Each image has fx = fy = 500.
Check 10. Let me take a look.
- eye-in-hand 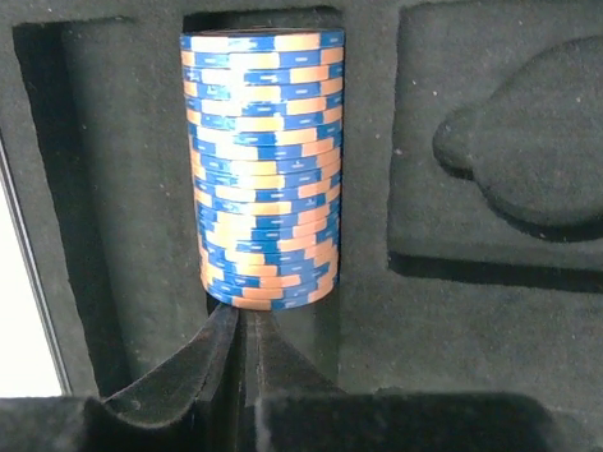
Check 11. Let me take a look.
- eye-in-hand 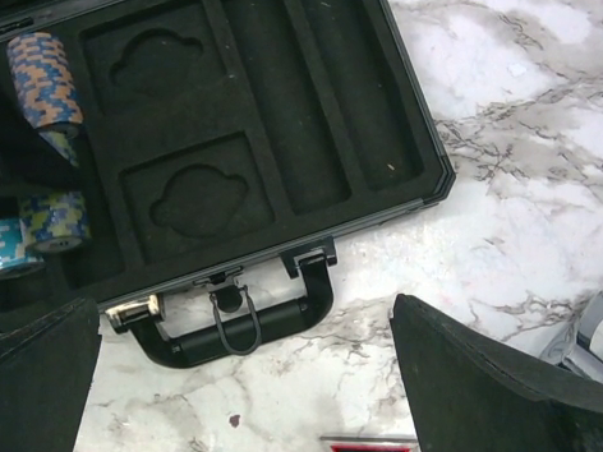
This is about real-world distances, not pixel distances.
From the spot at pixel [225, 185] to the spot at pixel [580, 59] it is 0.29 m.
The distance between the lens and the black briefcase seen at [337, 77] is 0.36 m.
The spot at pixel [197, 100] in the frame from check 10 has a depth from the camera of 0.11 m.
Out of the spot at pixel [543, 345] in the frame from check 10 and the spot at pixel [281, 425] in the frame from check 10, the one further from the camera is the spot at pixel [543, 345] in the frame from check 10.
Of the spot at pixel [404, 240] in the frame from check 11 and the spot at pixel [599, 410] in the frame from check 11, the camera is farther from the spot at pixel [404, 240] in the frame from check 11.
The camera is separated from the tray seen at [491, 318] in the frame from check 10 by 0.14 m.
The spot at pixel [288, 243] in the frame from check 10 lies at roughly 0.12 m from the camera.
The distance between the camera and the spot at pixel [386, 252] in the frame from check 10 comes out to 0.14 m.
